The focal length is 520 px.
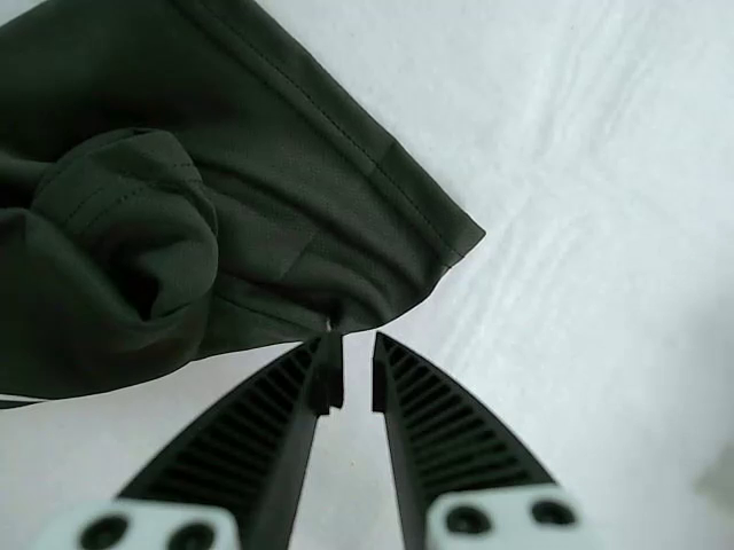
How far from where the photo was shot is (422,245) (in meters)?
0.190

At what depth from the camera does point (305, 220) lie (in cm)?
19.0

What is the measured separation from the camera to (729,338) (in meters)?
0.218

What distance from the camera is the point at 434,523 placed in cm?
7.1

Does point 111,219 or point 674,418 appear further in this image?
point 674,418

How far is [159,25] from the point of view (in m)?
0.162

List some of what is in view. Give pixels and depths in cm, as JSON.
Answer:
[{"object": "table", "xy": [596, 229], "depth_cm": 20.2}, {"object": "dark shirt", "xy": [173, 195], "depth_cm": 16.5}]

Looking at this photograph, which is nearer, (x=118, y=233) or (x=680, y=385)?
(x=118, y=233)

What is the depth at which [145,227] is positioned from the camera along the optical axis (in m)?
0.167

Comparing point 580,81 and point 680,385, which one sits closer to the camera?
point 580,81

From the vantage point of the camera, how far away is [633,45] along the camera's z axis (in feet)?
0.588

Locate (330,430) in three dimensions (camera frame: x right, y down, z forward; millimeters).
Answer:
(-16, 70, 234)

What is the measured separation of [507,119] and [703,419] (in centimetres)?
16.2

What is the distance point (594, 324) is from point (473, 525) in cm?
16.3

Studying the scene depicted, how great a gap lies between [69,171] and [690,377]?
9.95 inches

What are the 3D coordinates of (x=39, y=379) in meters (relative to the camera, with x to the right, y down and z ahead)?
(-0.117, 0.037, 0.186)

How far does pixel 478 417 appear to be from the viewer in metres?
0.098

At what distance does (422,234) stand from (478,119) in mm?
46
